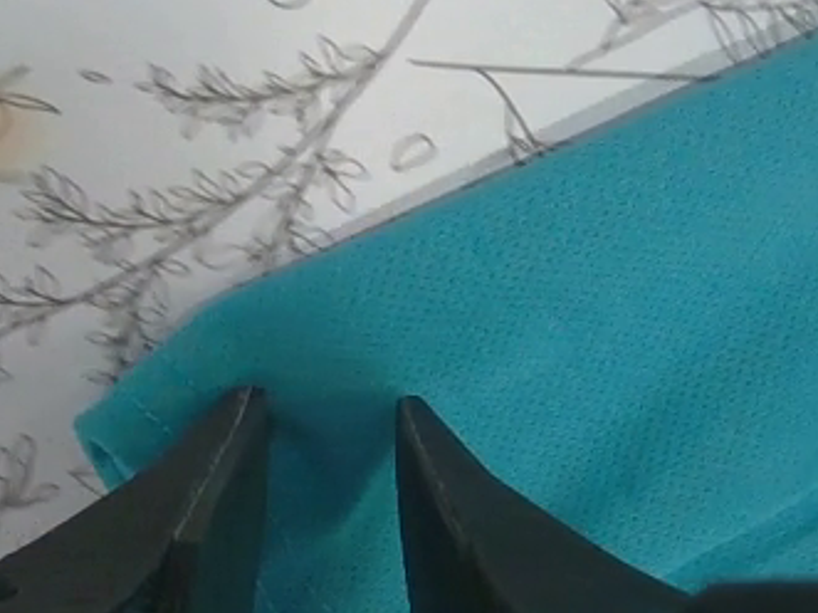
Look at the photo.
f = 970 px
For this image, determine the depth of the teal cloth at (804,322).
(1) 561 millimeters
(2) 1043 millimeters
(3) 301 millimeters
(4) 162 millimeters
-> (4)
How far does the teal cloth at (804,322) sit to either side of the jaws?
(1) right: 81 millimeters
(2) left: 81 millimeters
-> (1)
